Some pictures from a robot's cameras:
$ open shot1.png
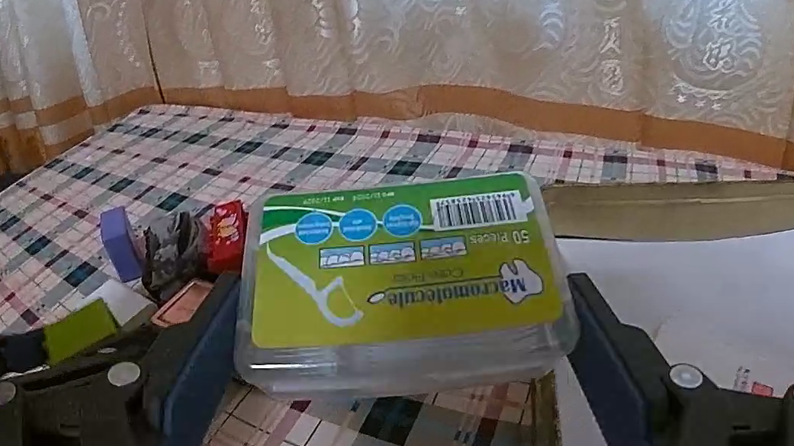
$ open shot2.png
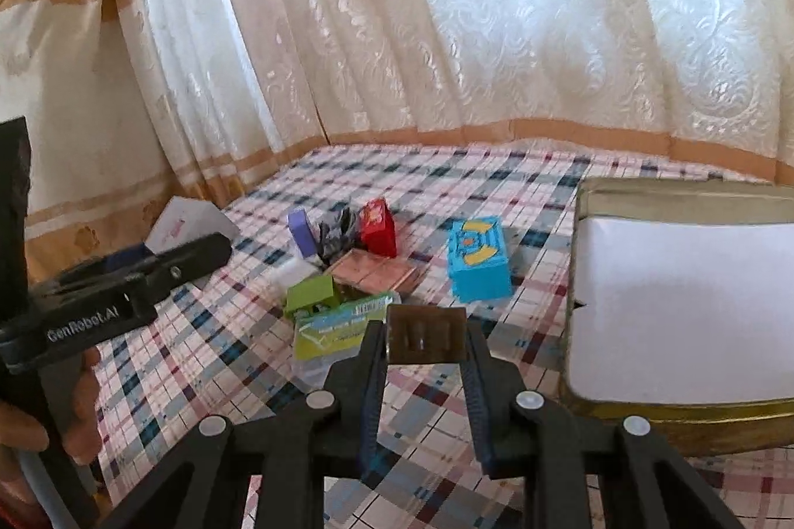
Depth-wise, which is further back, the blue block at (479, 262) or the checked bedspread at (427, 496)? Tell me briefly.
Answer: The blue block is the farther one.
